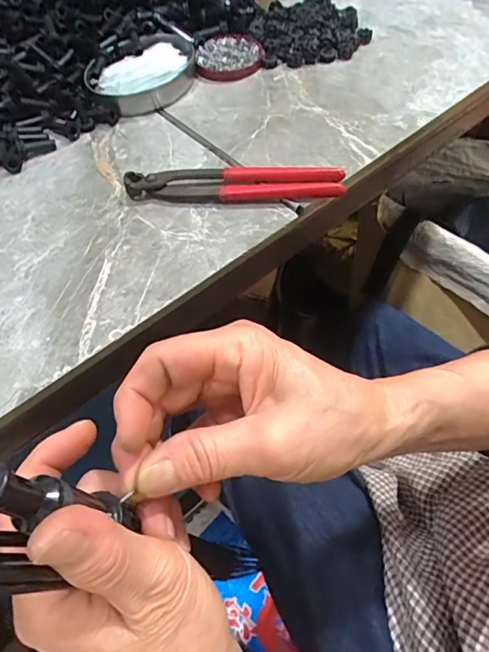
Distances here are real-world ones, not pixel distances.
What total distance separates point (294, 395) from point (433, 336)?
0.478 meters

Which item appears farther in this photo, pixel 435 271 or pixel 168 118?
pixel 435 271

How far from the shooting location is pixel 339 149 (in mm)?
442

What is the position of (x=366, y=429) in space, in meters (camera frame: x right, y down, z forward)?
(0.053, 0.045, 0.196)

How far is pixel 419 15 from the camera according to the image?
0.566 m

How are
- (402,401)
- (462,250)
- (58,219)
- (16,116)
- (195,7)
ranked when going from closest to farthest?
(402,401) < (58,219) < (16,116) < (195,7) < (462,250)

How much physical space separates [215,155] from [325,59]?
0.202 m

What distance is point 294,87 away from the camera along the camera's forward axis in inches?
19.90

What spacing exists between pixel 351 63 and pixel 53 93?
0.342m

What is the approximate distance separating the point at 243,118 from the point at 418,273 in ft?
1.267

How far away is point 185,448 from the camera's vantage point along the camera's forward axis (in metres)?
0.190

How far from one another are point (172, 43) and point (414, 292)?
49.9 cm

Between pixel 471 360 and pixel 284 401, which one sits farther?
pixel 471 360

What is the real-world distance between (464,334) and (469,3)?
1.444 feet

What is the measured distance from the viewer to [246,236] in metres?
0.391

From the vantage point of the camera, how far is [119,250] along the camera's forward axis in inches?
15.31

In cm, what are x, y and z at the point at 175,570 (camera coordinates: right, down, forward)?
(-2.6, 9.3, 16.9)

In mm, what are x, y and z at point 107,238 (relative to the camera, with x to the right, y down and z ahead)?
(-122, -78, 398)

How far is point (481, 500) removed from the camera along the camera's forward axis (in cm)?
36.2

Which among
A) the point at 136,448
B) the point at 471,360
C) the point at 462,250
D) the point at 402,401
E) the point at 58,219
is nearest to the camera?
the point at 136,448

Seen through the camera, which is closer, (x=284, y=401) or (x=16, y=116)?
(x=284, y=401)

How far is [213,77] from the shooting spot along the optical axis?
520 millimetres

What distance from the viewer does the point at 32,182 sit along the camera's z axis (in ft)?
1.466
